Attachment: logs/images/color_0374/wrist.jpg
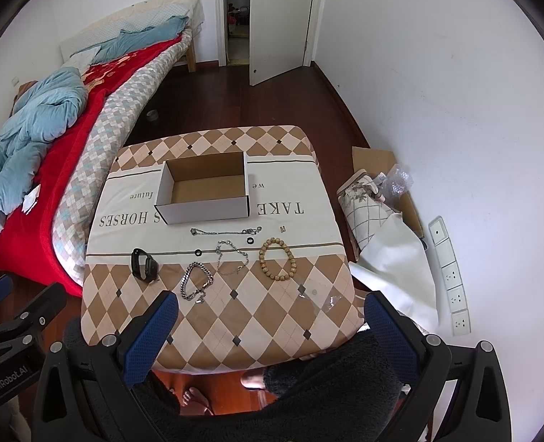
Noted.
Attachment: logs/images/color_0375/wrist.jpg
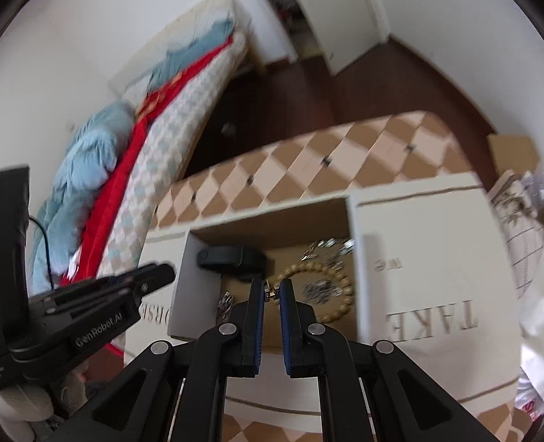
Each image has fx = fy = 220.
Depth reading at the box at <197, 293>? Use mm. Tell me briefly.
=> Around 229mm.
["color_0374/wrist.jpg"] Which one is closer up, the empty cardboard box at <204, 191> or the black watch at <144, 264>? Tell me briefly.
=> Looks like the black watch.
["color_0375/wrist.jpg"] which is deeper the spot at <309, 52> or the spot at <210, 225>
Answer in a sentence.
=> I'd go with the spot at <309, 52>.
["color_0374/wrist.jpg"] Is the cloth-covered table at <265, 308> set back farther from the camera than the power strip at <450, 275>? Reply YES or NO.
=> NO
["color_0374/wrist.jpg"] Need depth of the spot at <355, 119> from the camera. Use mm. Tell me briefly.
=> Close to 1284mm.
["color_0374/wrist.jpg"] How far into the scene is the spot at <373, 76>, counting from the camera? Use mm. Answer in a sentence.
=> The depth is 955mm.
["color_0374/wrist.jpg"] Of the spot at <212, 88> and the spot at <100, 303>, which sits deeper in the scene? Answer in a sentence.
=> The spot at <212, 88> is more distant.
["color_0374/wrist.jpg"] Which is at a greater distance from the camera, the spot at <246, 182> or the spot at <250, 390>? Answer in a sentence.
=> The farther one is the spot at <250, 390>.
